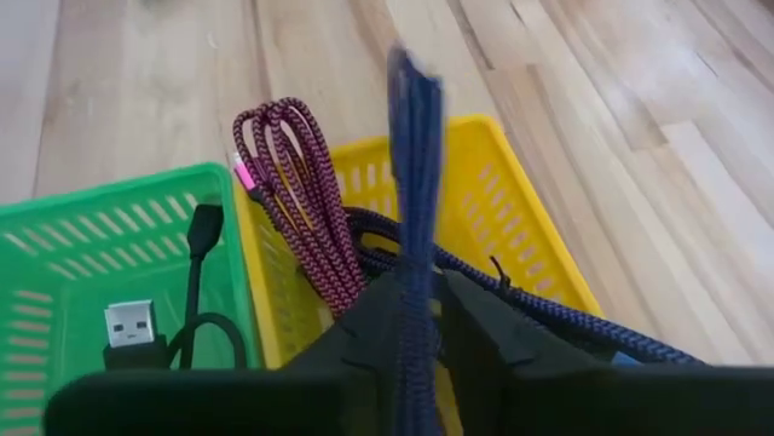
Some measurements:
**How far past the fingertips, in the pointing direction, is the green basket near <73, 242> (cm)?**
Roughly 5.7 centimeters.

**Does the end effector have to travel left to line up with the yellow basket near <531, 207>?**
No.

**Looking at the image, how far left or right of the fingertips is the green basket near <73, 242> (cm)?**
Roughly 14.5 centimeters to the left for the green basket near <73, 242>.

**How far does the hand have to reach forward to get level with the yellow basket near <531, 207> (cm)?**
I'd say 4.9 centimeters.

